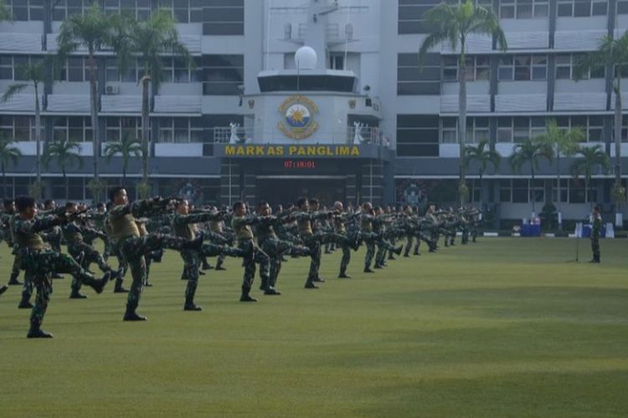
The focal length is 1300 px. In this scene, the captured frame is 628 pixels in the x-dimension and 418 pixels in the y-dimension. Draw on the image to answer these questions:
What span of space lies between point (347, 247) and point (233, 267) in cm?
709

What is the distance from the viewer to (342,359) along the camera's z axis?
17047 mm

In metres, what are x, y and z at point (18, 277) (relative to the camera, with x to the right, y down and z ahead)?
(-8.19, 1.89, 36.09)

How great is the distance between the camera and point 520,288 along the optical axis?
1276 inches

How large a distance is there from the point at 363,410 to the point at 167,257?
131 feet

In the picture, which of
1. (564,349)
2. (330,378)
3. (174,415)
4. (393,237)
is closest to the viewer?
(174,415)

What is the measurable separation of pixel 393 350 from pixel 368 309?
24.2 feet

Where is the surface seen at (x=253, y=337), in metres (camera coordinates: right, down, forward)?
(-0.93, 1.96, 19.86)

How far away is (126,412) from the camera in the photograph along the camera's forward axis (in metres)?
12.9

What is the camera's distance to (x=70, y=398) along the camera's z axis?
45.2 feet

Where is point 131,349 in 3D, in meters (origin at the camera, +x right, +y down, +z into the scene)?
(-2.56, 1.96, 18.17)

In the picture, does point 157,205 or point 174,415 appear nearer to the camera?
point 174,415

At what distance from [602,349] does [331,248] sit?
41.4 m

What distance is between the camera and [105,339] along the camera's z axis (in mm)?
19438

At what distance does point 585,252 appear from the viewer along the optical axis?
59.5 m

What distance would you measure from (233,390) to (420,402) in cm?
211

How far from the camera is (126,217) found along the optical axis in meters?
22.8

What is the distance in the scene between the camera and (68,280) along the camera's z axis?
35.2 meters

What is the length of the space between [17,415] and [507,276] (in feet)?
88.4

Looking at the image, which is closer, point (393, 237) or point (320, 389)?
point (320, 389)

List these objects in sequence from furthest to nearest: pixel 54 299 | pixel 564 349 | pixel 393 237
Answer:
pixel 393 237
pixel 54 299
pixel 564 349

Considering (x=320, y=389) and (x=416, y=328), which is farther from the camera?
(x=416, y=328)

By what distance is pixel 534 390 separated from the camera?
566 inches
